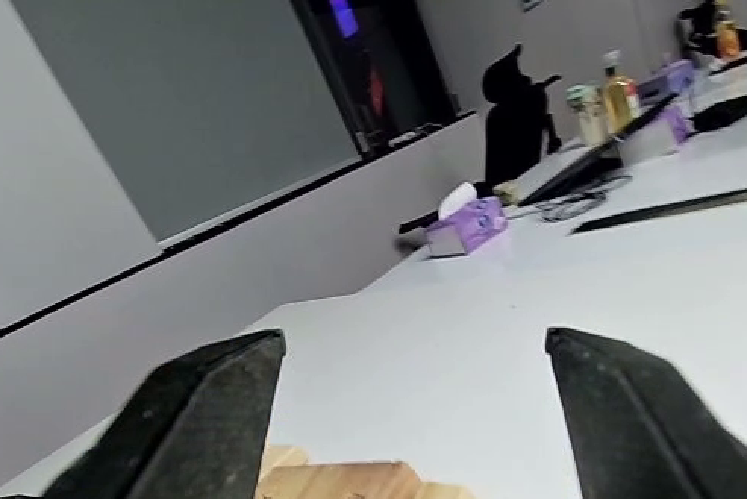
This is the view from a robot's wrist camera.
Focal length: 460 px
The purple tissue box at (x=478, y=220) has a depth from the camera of 0.772m.
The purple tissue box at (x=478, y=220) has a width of 0.066m.
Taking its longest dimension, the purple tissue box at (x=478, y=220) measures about 0.141m.
